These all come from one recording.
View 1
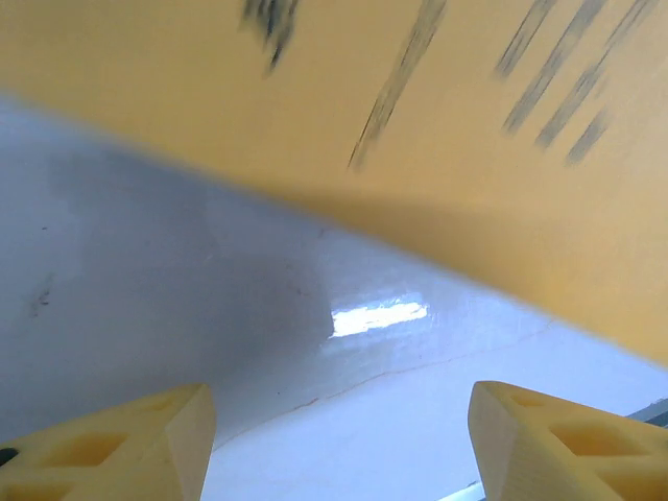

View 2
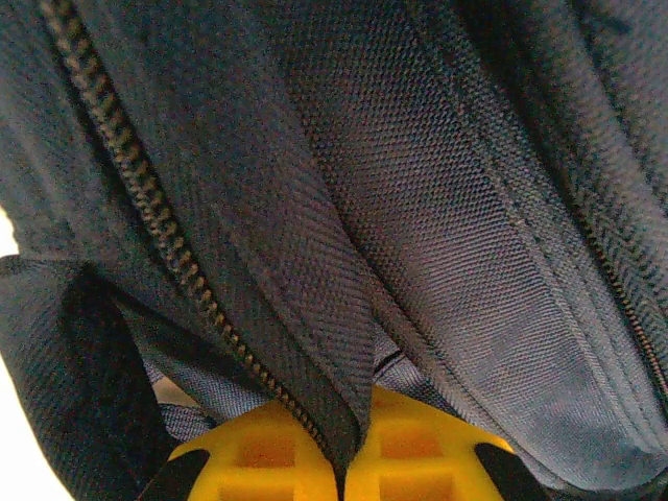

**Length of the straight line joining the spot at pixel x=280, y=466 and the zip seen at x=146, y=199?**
4.3 centimetres

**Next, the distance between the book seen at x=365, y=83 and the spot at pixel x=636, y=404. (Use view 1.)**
20.9 centimetres

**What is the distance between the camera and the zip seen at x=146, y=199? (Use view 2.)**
5.6 centimetres

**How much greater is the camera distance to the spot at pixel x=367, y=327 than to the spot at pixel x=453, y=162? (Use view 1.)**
5.2 centimetres

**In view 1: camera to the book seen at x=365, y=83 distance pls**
6.2 centimetres

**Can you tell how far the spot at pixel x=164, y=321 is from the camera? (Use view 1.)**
9.8 centimetres

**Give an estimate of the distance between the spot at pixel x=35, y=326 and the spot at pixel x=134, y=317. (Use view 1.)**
1.9 centimetres

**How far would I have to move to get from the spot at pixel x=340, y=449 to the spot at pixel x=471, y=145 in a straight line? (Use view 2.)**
5.6 centimetres

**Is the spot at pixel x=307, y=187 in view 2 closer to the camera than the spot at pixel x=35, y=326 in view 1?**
yes

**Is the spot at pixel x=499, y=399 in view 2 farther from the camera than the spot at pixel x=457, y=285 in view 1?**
no

